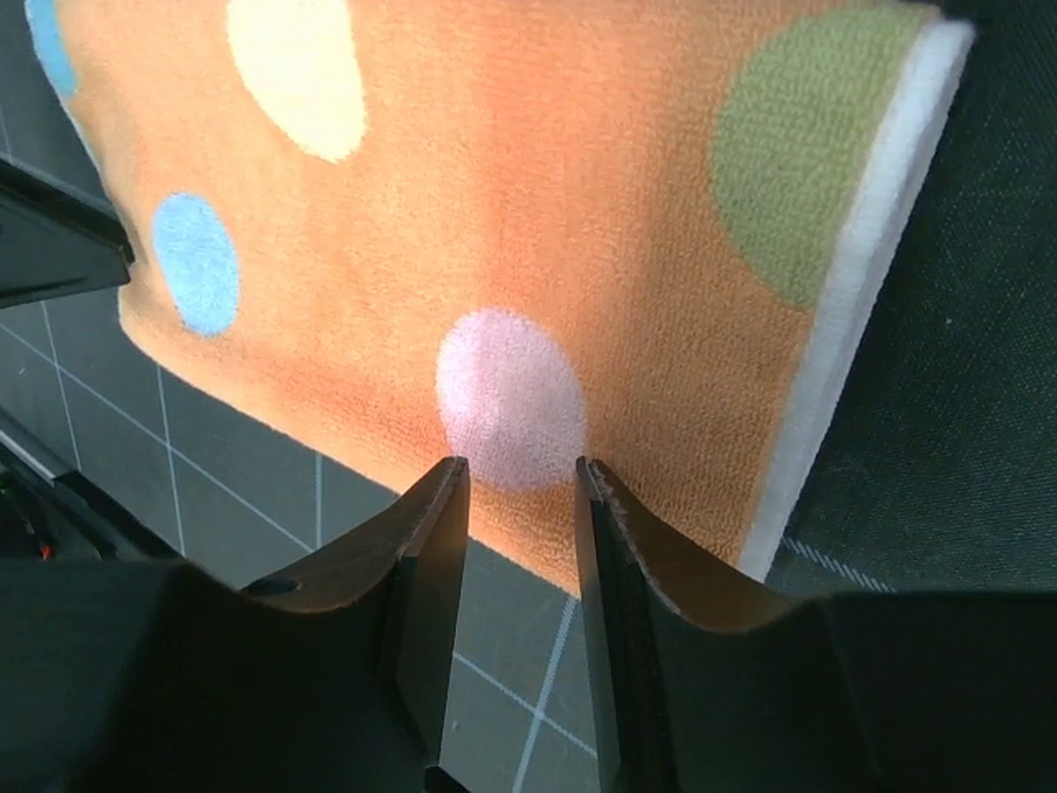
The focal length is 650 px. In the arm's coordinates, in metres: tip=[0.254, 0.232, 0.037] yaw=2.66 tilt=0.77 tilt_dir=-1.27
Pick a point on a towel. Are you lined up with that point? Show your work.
Towel: pixel (526, 235)
Going straight down, the gripper lands at: (533, 463)
Error right in the image ≈ -0.001 m
Error up in the image ≈ 0.054 m
Image right, in the arm's axes = (cos(yaw), sin(yaw)) = (cos(2.66), sin(2.66)) = (-0.886, 0.463)
Image up, in the arm's axes = (-sin(yaw), cos(yaw)) = (-0.463, -0.886)
Move = error right × image right + error up × image up = -0.001 × (-0.886, 0.463) + 0.054 × (-0.463, -0.886) = (-0.024, -0.048) m
Target = tip + move = (0.254, 0.232) + (-0.024, -0.048) = (0.230, 0.184) m
Length of the move = √((-0.024)² + (-0.048)²) = 0.054 m
Lined up (within 0.02 m)? 0.054 ≥ 0.02, so no
